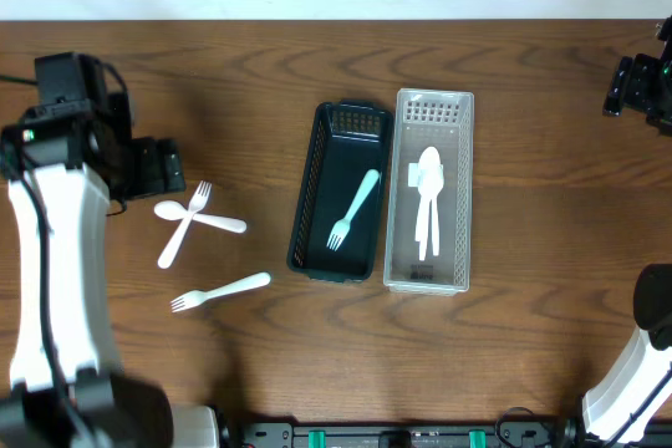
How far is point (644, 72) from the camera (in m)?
0.65
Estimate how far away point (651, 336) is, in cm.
54.0
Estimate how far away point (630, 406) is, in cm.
61.4
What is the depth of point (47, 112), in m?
0.53
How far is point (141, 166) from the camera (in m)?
0.66
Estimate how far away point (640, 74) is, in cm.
64.7
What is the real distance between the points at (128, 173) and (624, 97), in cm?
55.6
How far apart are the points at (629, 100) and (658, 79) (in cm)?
3.7
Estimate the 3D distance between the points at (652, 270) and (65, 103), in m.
0.57
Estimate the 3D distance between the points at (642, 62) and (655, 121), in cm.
6.8
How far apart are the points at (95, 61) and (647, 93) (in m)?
0.59
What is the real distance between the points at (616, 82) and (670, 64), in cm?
7.4
